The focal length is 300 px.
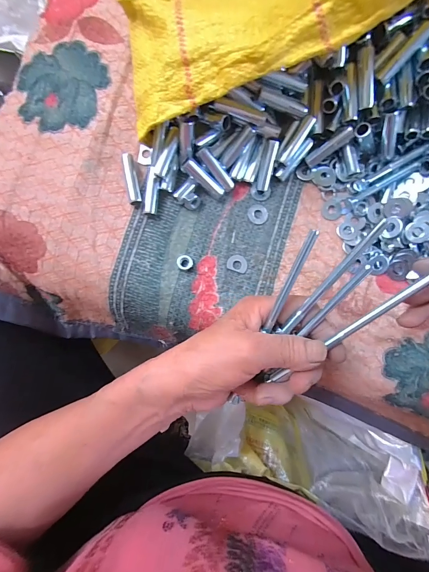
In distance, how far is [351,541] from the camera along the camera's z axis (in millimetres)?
296

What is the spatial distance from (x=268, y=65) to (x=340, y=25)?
1.88 inches

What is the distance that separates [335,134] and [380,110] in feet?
0.12

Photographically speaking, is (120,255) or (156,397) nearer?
(156,397)

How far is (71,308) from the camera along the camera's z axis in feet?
0.97

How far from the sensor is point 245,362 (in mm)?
194

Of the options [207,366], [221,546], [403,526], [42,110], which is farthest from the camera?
[403,526]

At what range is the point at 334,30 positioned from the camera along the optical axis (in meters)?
0.18

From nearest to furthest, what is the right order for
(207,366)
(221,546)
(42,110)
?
1. (207,366)
2. (221,546)
3. (42,110)

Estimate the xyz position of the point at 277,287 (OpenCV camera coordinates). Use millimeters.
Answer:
(56, 2, 265)

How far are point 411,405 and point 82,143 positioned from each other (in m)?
0.37

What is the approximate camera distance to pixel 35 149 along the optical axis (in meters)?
0.26

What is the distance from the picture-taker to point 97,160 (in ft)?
0.85

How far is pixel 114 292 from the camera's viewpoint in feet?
0.86

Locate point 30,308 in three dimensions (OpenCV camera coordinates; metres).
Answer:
(-0.177, 0.021, 0.285)

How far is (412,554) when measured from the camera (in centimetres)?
32.5

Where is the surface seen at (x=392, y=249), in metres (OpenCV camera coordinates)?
(0.164, -0.033, 0.273)

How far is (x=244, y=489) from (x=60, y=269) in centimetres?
28.2

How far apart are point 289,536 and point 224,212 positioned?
0.30 metres

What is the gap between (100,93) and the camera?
0.26 metres

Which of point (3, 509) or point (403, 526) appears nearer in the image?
point (3, 509)

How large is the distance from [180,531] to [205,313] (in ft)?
0.53

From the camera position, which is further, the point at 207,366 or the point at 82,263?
the point at 82,263
